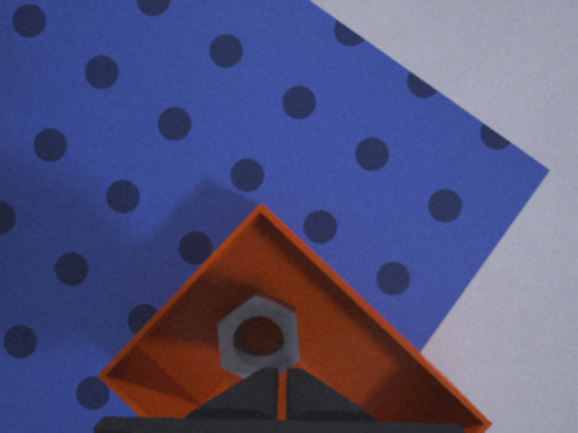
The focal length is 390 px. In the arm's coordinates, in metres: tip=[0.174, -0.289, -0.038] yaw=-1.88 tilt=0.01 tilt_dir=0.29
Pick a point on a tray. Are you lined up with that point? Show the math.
Tray: at (324, 334)
Where the gripper would land: (282, 370)
Gap right in the picture ≈ 0.019 m
Gap up in the picture ≈ 0.010 m
Picture right, in the arm's axes = (cos(yaw), sin(yaw)) = (cos(-1.88), sin(-1.88)) = (-0.304, -0.953)
Picture up, in the arm's axes = (-sin(yaw), cos(yaw)) = (0.953, -0.304)
Move = gap right × picture right + gap up × picture up = 0.019 × (-0.304, -0.953) + 0.010 × (0.953, -0.304) = (0.004, -0.021) m
Goal = tip + move = (0.174, -0.289) + (0.004, -0.021) = (0.178, -0.310) m
Distance to move = √(0.004² + (-0.021)²) = 0.021 m
Lined up (within 0.02 m)? 0.021 ≥ 0.02, so no
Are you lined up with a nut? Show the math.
Nut: at (246, 356)
Where the gripper would land: (282, 370)
Gap right in the picture ≈ -0.016 m
Gap up in the picture ≈ 0.003 m
Picture right, in the arm's axes = (cos(yaw), sin(yaw)) = (cos(-1.88), sin(-1.88)) = (-0.304, -0.953)
Picture up, in the arm's axes = (-sin(yaw), cos(yaw)) = (0.953, -0.304)
Move = gap right × picture right + gap up × picture up = -0.016 × (-0.304, -0.953) + 0.003 × (0.953, -0.304) = (0.008, 0.014) m
Goal = tip + move = (0.174, -0.289) + (0.008, 0.014) = (0.182, -0.275) m
Distance to move = √(0.008² + 0.014²) = 0.016 m
Lined up (within 0.02 m)? 0.016 < 0.02, so yes
